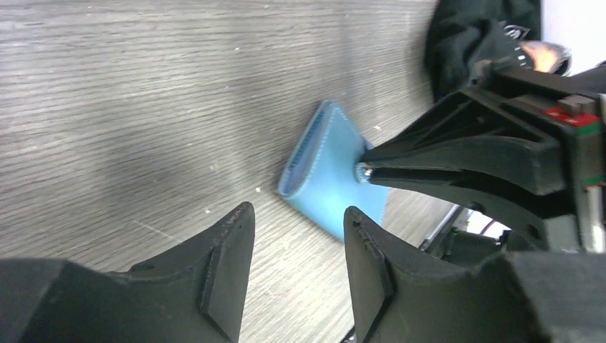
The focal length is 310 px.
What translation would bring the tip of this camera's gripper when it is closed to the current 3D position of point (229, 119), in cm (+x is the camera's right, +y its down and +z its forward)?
(-3.6, -4.6, 1.3)

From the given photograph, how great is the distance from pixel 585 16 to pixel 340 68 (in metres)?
0.55

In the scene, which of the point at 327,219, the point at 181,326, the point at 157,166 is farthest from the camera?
the point at 327,219

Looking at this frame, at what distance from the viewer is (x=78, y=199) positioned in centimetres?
11.7

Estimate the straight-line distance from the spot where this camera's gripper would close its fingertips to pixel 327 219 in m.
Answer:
0.06

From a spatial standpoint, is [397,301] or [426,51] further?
[426,51]

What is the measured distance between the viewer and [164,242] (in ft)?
0.47

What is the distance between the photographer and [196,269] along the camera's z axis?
7.0 centimetres

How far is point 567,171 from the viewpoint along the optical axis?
12.1 centimetres

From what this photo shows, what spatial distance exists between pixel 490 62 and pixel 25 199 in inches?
9.13

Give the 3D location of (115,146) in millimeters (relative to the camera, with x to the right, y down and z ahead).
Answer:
(-76, -11, 124)

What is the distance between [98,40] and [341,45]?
0.520ft

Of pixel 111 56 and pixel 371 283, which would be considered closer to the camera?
pixel 371 283

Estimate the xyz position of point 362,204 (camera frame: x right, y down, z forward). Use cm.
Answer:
(4.4, 2.3, 22.8)

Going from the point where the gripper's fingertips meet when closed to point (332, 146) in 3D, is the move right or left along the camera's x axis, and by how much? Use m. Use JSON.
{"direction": "right", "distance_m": 0.021}

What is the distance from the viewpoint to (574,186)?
122 millimetres

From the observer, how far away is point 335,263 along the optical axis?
0.26 metres

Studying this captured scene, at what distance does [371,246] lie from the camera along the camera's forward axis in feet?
0.29

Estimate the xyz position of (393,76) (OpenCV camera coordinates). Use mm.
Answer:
(85, -91, 290)

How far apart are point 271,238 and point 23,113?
0.14 metres

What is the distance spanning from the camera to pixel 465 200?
0.17m

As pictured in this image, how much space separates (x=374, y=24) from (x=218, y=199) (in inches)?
7.66

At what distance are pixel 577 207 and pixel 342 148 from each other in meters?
0.12

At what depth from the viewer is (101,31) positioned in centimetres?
11.5

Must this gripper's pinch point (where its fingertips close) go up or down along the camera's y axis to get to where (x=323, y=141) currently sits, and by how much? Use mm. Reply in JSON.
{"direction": "up", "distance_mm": 37}

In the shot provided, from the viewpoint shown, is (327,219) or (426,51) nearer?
(327,219)

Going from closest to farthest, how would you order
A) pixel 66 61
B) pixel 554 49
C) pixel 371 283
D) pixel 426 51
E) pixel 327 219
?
1. pixel 371 283
2. pixel 66 61
3. pixel 327 219
4. pixel 426 51
5. pixel 554 49
